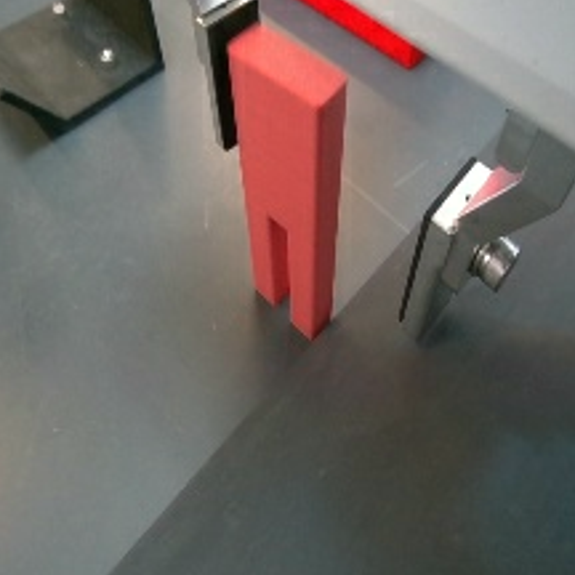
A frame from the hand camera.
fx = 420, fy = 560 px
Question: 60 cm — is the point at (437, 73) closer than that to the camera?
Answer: Yes

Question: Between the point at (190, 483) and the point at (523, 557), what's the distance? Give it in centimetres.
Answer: 12.6

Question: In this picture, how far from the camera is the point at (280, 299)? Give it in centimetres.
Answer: 21.0

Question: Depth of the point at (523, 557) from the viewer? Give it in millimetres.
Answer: 64

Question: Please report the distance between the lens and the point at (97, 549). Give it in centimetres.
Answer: 16.4

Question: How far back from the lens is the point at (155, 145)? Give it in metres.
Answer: 0.272

